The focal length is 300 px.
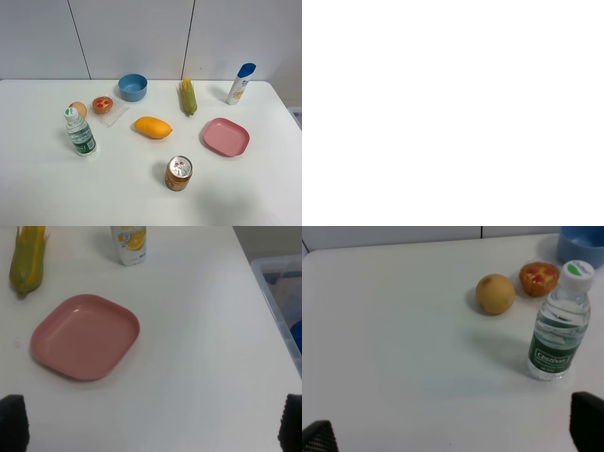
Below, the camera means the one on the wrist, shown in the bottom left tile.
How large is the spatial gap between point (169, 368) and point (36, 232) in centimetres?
32.8

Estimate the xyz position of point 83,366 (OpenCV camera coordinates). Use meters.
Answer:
(-0.094, 0.039, 0.428)

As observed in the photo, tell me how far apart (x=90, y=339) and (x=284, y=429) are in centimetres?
36.6

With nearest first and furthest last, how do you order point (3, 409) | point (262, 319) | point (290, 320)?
point (3, 409), point (262, 319), point (290, 320)

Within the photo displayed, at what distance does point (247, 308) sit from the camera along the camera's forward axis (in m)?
0.492

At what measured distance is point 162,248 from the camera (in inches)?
22.87

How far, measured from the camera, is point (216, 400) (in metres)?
0.399

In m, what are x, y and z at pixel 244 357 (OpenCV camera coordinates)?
(0.133, 0.027, 0.438)

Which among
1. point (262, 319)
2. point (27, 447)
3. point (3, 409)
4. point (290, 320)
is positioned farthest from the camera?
point (290, 320)

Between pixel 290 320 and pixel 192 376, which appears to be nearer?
pixel 192 376

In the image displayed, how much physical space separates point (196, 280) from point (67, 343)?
0.244 m

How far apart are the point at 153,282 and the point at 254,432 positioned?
287mm

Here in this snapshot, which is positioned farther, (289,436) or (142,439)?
(142,439)

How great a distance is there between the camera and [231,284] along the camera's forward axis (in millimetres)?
524

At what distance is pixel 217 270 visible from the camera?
545mm

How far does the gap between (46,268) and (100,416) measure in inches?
11.89

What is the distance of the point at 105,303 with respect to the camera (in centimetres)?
47.5

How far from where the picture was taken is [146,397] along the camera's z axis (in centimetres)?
40.2

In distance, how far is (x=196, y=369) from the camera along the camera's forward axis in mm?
427

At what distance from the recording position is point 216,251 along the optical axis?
1.887ft

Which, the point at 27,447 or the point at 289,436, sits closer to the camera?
the point at 289,436

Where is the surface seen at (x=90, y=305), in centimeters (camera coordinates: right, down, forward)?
(-9.5, -5.3, 48.4)

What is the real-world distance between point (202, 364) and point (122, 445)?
0.156m
